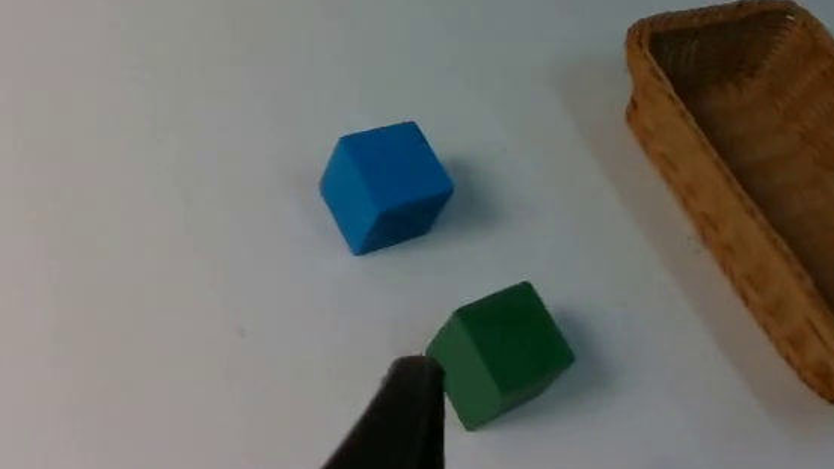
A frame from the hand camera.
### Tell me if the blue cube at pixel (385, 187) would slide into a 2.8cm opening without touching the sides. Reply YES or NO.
NO.

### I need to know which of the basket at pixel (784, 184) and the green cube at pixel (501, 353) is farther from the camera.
My answer is the basket.

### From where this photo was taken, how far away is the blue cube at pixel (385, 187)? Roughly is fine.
It's 50cm away.

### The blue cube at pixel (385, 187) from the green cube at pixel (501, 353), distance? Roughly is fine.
About 11cm, straight-line.

